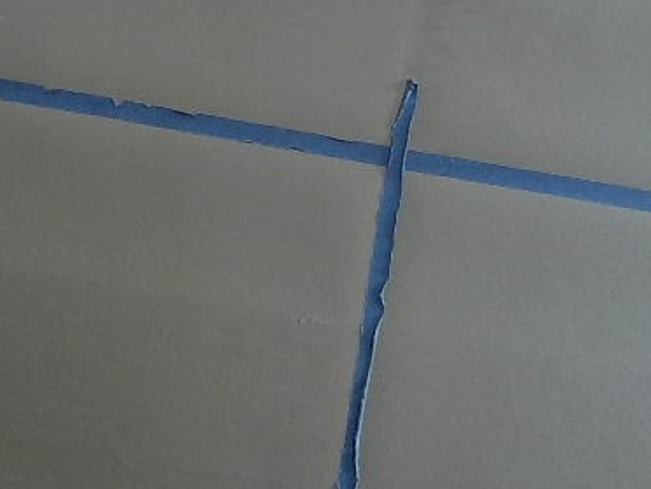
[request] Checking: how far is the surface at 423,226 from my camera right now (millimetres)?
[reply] 388
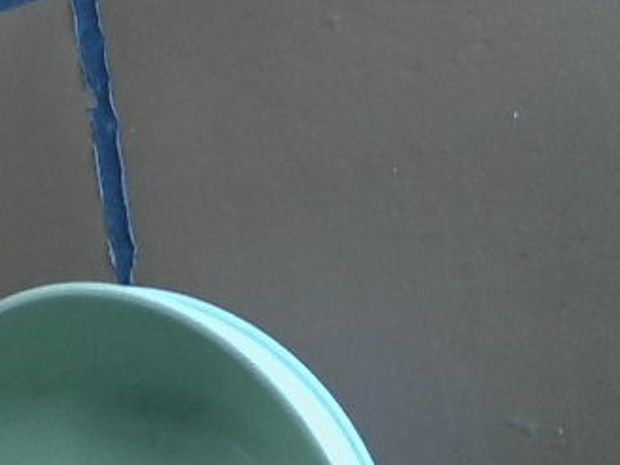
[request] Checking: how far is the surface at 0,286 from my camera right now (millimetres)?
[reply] 291
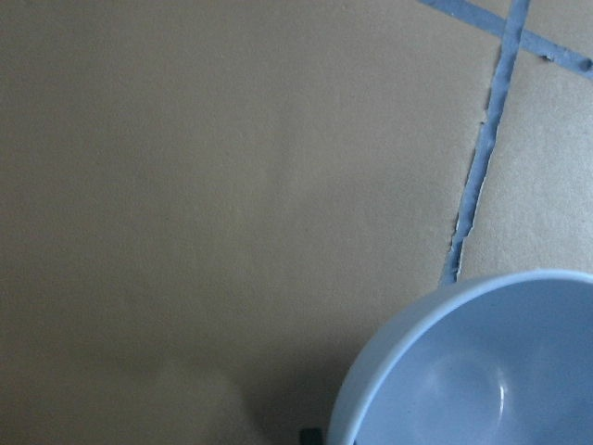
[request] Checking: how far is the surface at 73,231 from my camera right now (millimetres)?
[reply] 164
